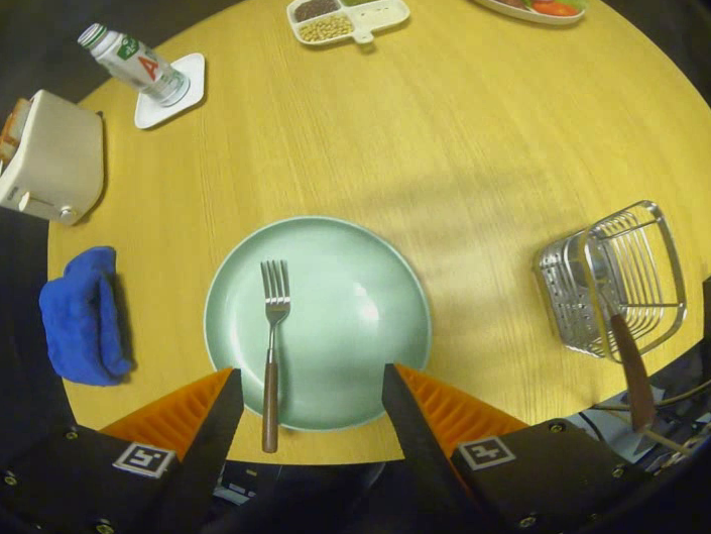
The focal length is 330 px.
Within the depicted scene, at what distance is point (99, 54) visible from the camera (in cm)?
21.4

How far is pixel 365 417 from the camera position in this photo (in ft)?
0.772

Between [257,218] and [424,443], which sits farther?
[257,218]

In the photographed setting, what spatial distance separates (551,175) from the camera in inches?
10.14

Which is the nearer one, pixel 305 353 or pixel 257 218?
pixel 305 353

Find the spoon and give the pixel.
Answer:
[632,362]

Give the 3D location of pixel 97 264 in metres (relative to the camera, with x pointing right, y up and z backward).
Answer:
(-0.313, -0.004, -0.315)

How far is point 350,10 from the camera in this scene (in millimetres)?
322

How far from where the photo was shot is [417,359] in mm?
236

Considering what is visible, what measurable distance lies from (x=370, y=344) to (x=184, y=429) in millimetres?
187

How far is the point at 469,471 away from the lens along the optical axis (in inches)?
2.56

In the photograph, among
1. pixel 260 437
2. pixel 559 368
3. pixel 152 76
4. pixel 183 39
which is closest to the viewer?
pixel 559 368

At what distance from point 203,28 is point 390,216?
1.875 ft

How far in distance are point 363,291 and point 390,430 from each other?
143 mm

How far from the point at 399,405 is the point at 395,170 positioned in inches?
9.22

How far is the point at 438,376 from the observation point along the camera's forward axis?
0.253 m

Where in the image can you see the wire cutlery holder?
(611,277)

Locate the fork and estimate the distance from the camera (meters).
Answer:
(270, 352), 0.268 meters

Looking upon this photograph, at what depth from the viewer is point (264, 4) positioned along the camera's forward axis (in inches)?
15.44

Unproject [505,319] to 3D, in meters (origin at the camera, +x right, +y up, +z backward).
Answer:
(0.124, -0.050, -0.249)

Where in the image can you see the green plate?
(365,312)
